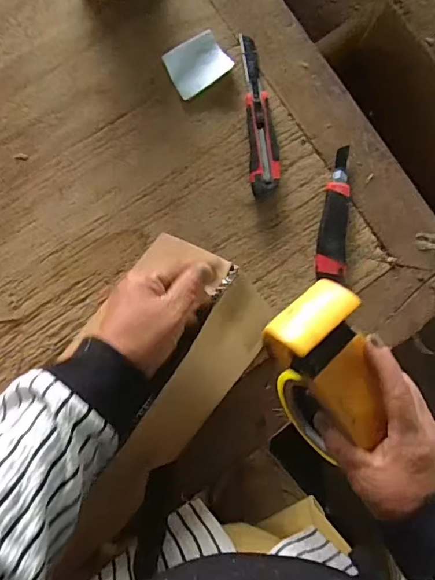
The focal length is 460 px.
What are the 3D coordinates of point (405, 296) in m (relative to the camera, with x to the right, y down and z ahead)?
(0.249, 0.009, 0.604)

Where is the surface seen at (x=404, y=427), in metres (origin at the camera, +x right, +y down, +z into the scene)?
(0.136, 0.099, 0.331)

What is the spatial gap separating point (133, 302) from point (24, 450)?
11.9 centimetres

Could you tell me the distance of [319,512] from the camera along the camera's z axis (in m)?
0.566

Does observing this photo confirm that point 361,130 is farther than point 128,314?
Yes

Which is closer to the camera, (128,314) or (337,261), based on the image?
(128,314)

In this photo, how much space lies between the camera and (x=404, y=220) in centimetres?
61.0

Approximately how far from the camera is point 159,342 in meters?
0.329

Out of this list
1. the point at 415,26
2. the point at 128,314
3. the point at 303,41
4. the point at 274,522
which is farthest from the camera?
the point at 415,26

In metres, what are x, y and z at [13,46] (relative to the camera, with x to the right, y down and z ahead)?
(-0.258, -0.307, 0.577)

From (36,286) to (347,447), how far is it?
1.368 ft

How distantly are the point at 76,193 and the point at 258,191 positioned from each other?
0.233 meters

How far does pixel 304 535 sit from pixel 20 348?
39.5 cm

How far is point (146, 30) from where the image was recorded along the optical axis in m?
0.586

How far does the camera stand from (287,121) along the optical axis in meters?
0.602

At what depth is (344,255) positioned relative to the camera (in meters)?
0.603

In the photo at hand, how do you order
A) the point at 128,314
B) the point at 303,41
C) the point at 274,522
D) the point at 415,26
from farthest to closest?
the point at 415,26 → the point at 303,41 → the point at 274,522 → the point at 128,314

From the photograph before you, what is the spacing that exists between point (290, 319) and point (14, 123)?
46.1cm

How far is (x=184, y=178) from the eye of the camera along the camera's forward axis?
0.596 meters

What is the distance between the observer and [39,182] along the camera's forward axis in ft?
1.902

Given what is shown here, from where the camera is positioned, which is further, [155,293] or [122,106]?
[122,106]

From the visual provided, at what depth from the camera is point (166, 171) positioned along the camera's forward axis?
595 mm

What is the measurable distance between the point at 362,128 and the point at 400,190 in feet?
0.314
